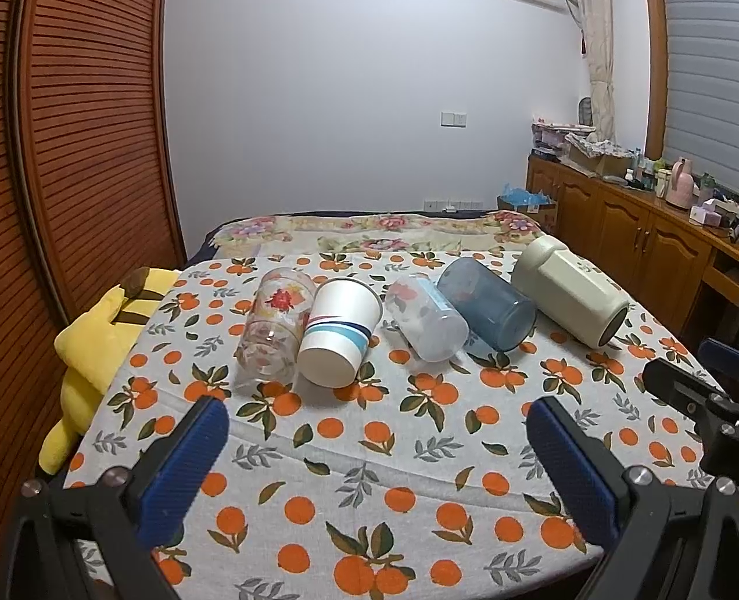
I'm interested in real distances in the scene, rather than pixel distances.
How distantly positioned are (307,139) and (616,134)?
2.047 meters

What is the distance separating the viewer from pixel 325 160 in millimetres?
2162

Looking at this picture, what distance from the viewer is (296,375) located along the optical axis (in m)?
0.323

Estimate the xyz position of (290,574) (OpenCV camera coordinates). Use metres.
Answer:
(-0.049, 0.167, 0.166)

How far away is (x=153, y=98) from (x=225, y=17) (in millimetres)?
1194

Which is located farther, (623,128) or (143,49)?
(623,128)

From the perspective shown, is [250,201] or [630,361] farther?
[250,201]

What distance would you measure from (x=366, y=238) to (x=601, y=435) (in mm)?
1177

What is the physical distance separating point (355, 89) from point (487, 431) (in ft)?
7.213

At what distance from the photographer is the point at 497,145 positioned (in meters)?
2.210

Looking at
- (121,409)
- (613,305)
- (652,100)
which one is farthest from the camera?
(652,100)

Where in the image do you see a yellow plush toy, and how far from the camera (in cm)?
(85,345), 43.2 cm

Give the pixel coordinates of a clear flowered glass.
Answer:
(274, 328)

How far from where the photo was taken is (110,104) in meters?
0.700

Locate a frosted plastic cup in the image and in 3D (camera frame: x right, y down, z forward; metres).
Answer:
(426,323), at (0.052, 0.022, 0.323)

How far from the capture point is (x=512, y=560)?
17.0cm

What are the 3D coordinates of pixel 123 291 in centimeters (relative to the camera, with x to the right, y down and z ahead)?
(-46.7, -1.5, 56.0)

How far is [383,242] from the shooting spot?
1312 mm

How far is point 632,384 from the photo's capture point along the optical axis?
29.8 cm

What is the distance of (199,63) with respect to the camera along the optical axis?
5.552 feet
